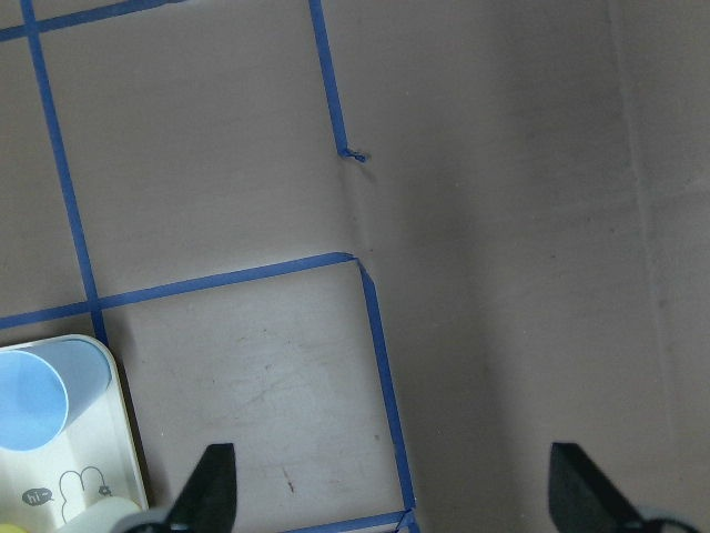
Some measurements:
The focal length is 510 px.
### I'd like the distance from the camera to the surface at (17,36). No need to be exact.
43 cm

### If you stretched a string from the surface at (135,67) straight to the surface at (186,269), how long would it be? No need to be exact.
18 cm

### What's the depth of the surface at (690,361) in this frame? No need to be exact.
44 cm

